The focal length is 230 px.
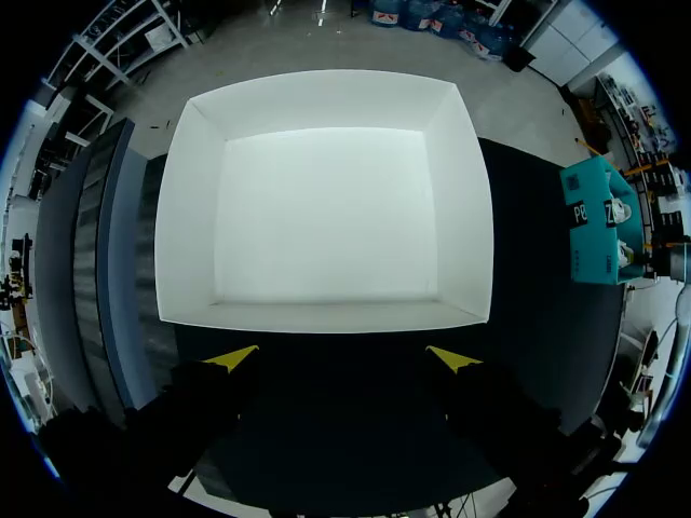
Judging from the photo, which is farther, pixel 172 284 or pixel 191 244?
pixel 191 244

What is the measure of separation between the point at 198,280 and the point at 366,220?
0.899 ft

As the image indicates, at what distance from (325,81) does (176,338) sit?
506 mm

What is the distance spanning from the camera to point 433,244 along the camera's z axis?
346 millimetres

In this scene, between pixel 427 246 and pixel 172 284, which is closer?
pixel 172 284

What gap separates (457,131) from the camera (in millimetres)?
236

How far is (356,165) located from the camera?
1.129 ft

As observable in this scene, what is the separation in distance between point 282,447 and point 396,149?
61.0 cm

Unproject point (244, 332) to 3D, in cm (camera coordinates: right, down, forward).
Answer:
(-16.6, 11.4, 34.5)

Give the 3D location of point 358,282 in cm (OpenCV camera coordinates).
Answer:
(2.3, 2.6, 34.5)

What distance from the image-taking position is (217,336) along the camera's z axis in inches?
13.54

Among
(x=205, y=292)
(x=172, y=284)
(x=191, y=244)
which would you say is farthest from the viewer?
(x=205, y=292)

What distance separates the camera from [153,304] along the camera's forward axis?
344 millimetres

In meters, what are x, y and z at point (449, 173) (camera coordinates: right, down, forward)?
(0.150, -0.130, 0.280)

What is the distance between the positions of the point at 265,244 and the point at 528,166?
22.52 inches

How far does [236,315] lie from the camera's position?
25.7 cm

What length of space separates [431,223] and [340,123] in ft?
0.744

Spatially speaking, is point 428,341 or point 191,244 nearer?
point 191,244

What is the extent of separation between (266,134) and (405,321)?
1.226 ft

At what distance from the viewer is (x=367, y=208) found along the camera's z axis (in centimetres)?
34.5

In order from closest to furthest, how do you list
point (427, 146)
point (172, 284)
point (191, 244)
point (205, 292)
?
point (172, 284) < point (191, 244) < point (205, 292) < point (427, 146)

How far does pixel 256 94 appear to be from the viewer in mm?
239

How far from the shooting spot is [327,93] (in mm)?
256
